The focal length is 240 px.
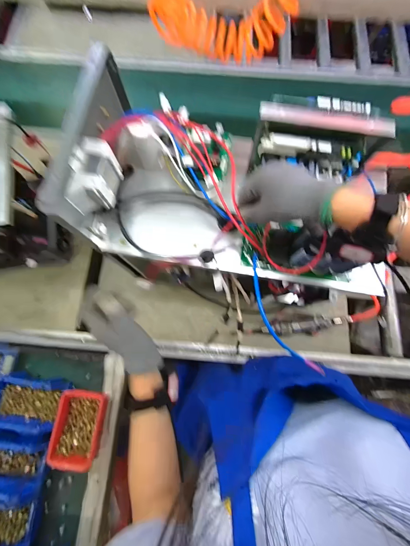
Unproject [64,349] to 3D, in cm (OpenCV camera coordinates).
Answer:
(-35.5, 19.4, 61.2)

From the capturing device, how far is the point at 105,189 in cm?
36.6

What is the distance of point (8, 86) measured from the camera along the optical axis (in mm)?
963

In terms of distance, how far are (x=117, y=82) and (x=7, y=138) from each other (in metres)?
0.271

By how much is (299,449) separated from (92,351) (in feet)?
1.761

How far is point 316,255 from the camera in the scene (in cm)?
35.8

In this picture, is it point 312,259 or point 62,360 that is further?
point 62,360

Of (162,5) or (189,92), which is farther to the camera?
(189,92)

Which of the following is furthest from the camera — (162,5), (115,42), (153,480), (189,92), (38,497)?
(115,42)

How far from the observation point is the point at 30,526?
0.504m

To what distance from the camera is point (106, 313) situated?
351mm

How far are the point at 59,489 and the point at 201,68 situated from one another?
1.233 m

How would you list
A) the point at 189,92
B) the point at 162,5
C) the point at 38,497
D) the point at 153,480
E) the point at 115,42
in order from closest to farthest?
the point at 153,480 → the point at 162,5 → the point at 38,497 → the point at 189,92 → the point at 115,42

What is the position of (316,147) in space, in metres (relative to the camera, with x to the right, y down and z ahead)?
(0.166, -0.186, 0.360)

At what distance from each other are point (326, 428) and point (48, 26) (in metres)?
1.506

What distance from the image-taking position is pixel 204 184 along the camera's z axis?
16.56 inches

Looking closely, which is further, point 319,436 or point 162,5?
point 162,5

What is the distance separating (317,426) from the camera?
0.250 metres

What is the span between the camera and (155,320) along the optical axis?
66.4 centimetres

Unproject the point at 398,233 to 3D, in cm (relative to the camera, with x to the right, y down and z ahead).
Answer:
(20.5, -4.2, 25.6)

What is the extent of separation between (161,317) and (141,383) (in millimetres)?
313

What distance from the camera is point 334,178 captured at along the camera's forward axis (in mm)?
390

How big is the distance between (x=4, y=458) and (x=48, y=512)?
0.153 metres
